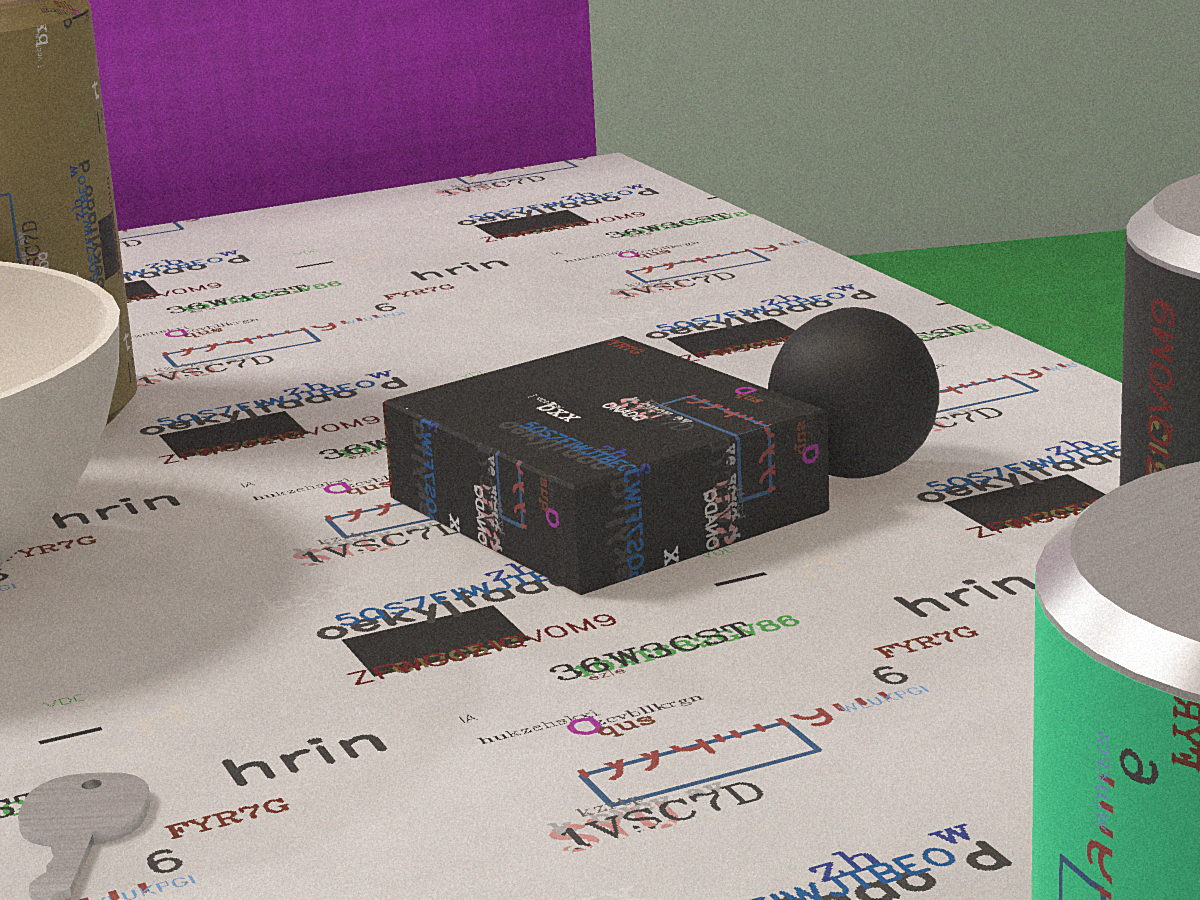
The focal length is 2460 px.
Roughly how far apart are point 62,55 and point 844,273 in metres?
0.268

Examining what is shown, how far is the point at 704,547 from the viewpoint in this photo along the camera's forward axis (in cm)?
57.8

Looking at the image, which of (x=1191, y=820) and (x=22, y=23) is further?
(x=22, y=23)

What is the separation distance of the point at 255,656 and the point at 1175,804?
0.302 m

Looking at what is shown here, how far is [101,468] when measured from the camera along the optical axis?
0.656 m

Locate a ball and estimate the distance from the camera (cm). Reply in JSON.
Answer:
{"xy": [862, 387], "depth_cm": 59.5}

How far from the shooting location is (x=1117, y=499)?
30.7 cm

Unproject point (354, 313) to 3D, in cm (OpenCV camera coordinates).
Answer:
(-7.7, -4.3, 77.7)

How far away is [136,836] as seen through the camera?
0.465 meters

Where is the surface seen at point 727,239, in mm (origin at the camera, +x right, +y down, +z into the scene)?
(43, -71, 836)

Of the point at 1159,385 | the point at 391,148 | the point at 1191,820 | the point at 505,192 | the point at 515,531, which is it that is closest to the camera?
the point at 1191,820

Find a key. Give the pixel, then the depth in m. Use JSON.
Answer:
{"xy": [79, 823], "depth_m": 0.465}

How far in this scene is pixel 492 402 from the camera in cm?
60.7

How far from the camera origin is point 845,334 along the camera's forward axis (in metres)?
0.601

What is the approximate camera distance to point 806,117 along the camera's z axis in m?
4.009

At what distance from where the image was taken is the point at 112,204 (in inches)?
26.58

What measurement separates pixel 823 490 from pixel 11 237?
0.224m

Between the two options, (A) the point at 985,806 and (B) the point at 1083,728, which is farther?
(A) the point at 985,806

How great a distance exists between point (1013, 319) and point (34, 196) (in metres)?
3.182
